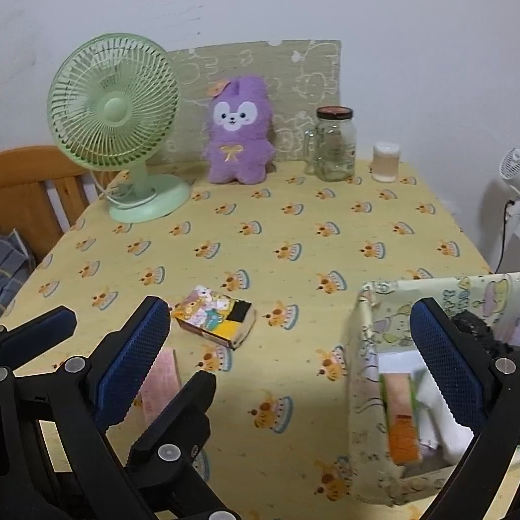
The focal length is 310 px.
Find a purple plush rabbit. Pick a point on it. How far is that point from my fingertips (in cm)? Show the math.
Where the fingertips would meet: at (291, 299), depth ≈ 12.9 cm
Purple plush rabbit: at (240, 151), depth ≈ 58.1 cm
Ahead = object depth - fingertip depth = 58.1 - 12.9 = 45.2 cm
Right of the fingertips ≈ -9.5 cm
Down from the fingertips ≈ -16.0 cm
Straight-line distance = √(ahead² + right² + down²) = √(45.2² + (-9.5)² + (-16.0)²) = 48.9 cm
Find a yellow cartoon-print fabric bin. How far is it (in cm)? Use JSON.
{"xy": [370, 328], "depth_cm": 18.7}
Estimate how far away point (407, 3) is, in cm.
51.7
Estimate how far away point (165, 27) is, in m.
0.54
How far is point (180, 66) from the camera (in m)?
0.59
